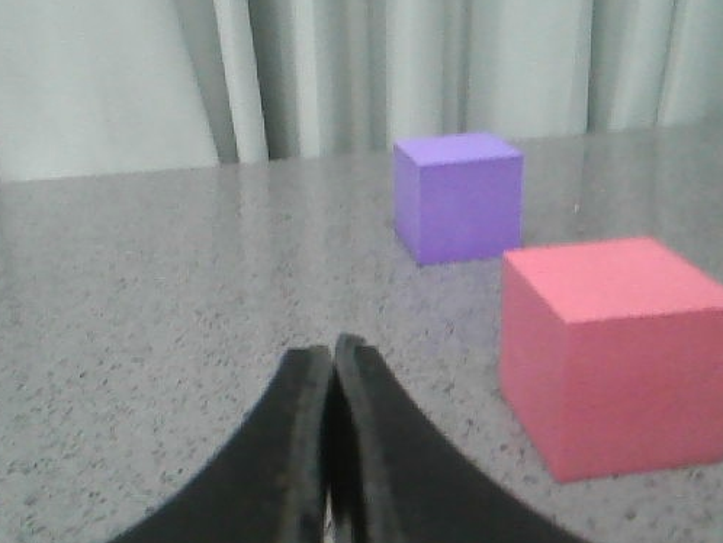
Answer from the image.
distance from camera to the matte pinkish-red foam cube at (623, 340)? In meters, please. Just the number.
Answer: 0.224
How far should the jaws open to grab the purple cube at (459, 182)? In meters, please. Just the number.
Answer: 0.078
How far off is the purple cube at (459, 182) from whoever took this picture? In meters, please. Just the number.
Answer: 0.398
